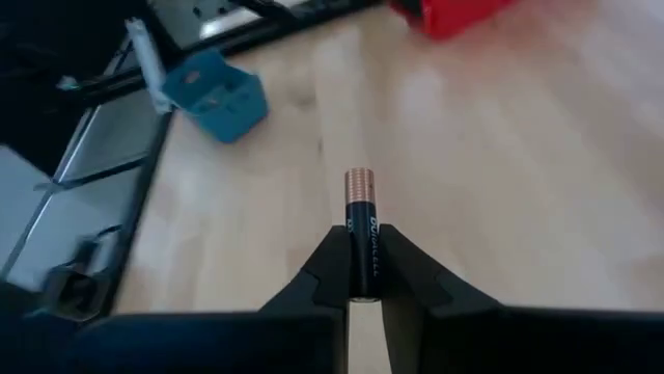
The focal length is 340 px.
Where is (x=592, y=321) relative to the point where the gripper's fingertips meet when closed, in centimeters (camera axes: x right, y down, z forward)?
(1.8, -0.4, -7.3)

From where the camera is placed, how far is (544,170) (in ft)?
0.943

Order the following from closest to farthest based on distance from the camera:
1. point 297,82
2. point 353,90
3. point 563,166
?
point 563,166 → point 353,90 → point 297,82

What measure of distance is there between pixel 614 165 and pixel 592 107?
71 mm

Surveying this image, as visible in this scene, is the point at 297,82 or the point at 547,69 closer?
the point at 547,69

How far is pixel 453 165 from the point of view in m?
0.319

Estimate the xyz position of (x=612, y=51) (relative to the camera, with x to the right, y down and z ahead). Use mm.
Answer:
(289, -139, 345)

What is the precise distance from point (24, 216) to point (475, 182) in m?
0.598

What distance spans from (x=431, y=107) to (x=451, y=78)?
5.2 centimetres

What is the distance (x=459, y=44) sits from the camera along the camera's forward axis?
0.428 metres

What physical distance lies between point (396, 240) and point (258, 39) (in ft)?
1.891

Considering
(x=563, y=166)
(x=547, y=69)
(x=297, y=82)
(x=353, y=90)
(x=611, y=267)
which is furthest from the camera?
(x=297, y=82)

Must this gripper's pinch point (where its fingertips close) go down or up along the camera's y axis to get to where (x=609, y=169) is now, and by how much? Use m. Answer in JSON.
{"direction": "up", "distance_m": 0.032}

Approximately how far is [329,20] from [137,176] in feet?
1.274

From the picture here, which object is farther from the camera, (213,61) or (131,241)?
(213,61)

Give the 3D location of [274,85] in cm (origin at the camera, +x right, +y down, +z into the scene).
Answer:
(-8.5, -14.9, 50.0)

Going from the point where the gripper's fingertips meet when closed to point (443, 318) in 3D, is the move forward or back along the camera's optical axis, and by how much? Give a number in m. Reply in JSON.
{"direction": "back", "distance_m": 0.051}

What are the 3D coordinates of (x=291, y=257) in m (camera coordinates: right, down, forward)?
(-0.038, 0.065, 0.312)

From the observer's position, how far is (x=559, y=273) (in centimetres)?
23.7

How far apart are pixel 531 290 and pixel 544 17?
35.1 centimetres

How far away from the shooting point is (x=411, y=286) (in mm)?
70

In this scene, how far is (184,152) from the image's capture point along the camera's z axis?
0.467 meters

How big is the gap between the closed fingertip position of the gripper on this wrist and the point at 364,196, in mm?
15

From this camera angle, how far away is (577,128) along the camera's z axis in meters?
0.303

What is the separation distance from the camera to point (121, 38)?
59.6 cm

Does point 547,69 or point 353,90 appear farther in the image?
point 353,90

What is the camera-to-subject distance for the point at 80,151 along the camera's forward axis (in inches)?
21.78
